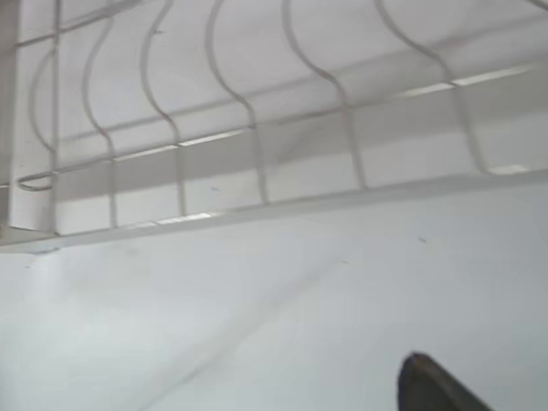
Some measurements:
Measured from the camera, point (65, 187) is 265 millimetres away.
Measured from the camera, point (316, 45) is 228 millimetres away.
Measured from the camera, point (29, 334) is 260 millimetres away.
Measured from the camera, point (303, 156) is 228 millimetres away.
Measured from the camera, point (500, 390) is 203 millimetres away.
